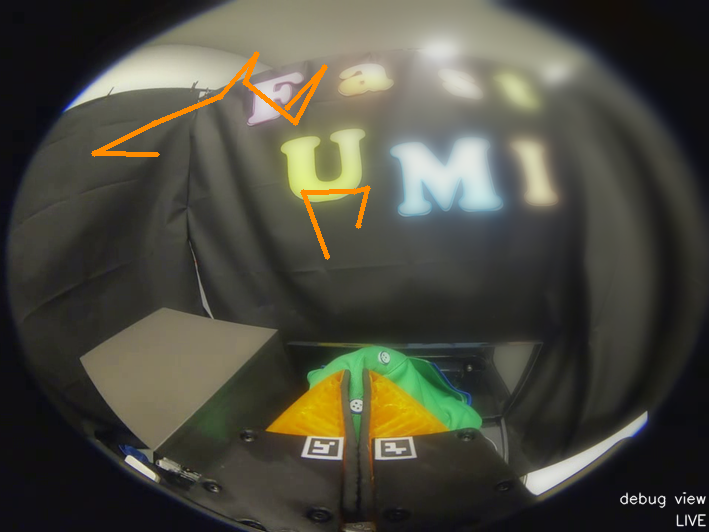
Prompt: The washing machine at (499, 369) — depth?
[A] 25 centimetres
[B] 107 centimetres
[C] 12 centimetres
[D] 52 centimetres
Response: [A] 25 centimetres

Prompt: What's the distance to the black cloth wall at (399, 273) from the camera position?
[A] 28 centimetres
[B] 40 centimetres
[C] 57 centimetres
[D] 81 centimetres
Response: [D] 81 centimetres

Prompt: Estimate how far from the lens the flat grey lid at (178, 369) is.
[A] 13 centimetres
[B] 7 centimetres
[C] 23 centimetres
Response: [C] 23 centimetres

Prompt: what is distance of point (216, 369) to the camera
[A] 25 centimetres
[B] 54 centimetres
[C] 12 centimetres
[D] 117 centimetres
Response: [A] 25 centimetres

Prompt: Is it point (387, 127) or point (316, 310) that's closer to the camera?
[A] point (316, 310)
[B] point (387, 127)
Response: [B] point (387, 127)

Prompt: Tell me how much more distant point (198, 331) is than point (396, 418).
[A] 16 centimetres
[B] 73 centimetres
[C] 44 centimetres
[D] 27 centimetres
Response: [D] 27 centimetres

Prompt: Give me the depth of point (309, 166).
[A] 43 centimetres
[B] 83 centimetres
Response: [B] 83 centimetres

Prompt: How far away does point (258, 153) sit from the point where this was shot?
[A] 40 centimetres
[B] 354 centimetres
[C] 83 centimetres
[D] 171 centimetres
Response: [C] 83 centimetres

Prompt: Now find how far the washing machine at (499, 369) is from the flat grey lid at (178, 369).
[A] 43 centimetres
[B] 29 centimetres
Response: [A] 43 centimetres

